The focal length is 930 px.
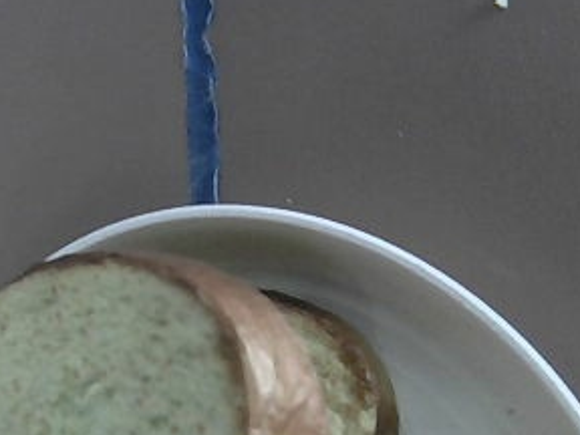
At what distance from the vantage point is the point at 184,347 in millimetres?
161

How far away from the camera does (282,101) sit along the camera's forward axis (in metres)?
0.247

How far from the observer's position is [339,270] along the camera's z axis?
22.6cm

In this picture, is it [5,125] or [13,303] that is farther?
[5,125]

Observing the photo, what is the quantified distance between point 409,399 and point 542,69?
8.3 cm

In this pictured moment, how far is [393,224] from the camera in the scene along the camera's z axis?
23.4 cm

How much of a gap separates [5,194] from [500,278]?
14.9 cm

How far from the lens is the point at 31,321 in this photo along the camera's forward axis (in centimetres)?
17.9

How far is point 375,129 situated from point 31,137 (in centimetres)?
10.7

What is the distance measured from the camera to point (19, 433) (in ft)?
0.585

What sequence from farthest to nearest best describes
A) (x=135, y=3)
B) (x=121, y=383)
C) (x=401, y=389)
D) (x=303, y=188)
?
(x=135, y=3)
(x=303, y=188)
(x=401, y=389)
(x=121, y=383)

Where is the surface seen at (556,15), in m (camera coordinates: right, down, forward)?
(0.061, -0.047, 0.224)

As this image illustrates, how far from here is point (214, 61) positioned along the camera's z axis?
0.840ft

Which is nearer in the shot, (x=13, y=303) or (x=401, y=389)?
(x=13, y=303)

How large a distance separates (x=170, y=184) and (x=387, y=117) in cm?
6.3

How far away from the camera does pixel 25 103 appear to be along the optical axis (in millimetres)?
279

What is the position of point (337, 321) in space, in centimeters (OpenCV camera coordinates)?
(1.1, 2.5, 22.4)

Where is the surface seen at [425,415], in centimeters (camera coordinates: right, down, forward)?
(3.2, 4.7, 22.1)

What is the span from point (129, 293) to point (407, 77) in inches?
4.00

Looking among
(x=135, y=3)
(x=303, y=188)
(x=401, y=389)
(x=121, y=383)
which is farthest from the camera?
(x=135, y=3)

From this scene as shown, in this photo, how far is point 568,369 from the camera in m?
0.217

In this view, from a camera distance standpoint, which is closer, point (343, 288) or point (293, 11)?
point (343, 288)
